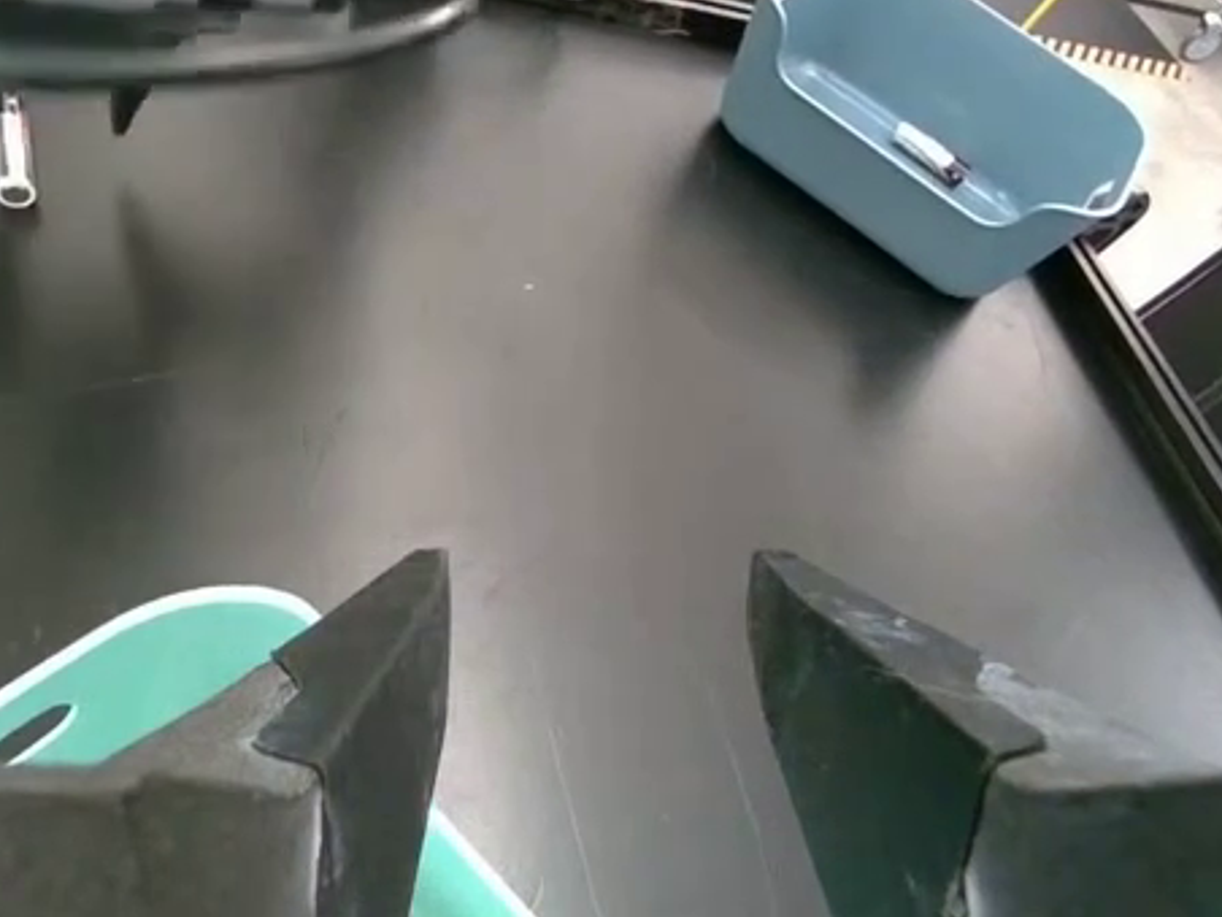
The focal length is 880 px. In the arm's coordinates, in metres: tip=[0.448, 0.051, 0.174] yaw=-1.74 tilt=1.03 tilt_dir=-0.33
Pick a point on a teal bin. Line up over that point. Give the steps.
Teal bin: at (166, 653)
Spot straight below the gripper: (378, 881)
Gap right in the image ~ -0.062 m
Gap up in the image ~ 0.031 m
Image right, in the arm's axes = (cos(yaw), sin(yaw)) = (cos(-1.74), sin(-1.74)) = (-0.168, -0.986)
Image up, in the arm's axes = (-sin(yaw), cos(yaw)) = (0.986, -0.168)
Move = gap right * image right + gap up * image up = -0.062 * (-0.168, -0.986) + 0.031 * (0.986, -0.168) = (0.041, 0.056) m
Target = tip + move = (0.448, 0.051) + (0.041, 0.056) = (0.489, 0.107) m
Distance to move = sqrt(0.041**2 + 0.056**2) = 0.069 m
Lined up to begin with (within 0.02 m)? 0.069 >= 0.02, so no
